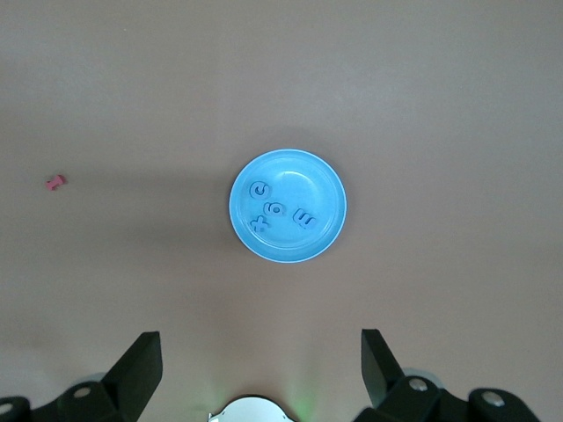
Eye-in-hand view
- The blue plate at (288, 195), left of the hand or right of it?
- Right.
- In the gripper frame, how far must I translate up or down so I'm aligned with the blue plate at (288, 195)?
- Up by 3.9 centimetres.
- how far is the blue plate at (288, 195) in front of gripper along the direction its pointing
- About 43.7 centimetres.
